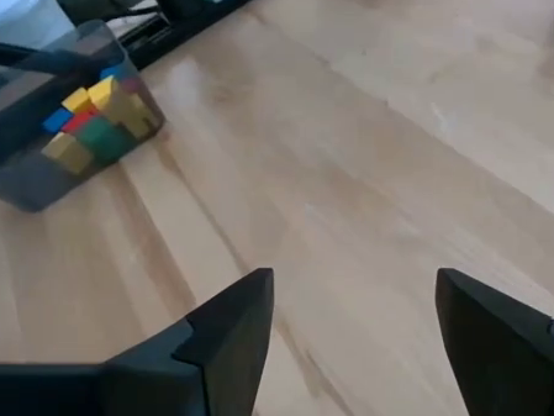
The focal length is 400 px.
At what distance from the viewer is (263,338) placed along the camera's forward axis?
0.094m

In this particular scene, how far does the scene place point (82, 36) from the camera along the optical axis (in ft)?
1.567

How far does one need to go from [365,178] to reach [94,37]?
0.361 metres

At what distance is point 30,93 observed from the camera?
0.495m

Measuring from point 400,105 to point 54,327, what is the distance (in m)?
0.355

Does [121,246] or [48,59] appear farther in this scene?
[48,59]

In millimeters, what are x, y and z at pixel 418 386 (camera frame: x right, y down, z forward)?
(84, 106, 227)

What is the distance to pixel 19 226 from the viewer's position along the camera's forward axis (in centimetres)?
44.5

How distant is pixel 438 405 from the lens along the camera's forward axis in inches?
8.60

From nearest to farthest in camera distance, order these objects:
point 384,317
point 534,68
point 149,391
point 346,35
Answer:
point 149,391 < point 384,317 < point 534,68 < point 346,35

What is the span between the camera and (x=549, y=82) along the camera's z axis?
12.47 inches

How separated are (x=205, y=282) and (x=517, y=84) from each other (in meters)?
0.311

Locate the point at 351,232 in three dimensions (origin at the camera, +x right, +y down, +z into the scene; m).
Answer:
(0.057, 0.019, 0.302)

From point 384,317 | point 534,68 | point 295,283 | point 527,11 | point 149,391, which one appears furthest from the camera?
point 527,11

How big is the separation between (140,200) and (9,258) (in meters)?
0.145

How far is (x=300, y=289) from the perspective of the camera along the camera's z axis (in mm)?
290

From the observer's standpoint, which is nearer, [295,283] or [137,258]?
[295,283]

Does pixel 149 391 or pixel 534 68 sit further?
pixel 534 68

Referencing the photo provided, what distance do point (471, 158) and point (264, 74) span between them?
250mm

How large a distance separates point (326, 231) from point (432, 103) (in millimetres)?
154

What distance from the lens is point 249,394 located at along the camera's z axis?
0.273 feet

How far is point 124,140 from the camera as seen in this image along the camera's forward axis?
445mm

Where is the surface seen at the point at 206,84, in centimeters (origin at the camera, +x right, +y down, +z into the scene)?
(-8.1, -14.4, 48.0)
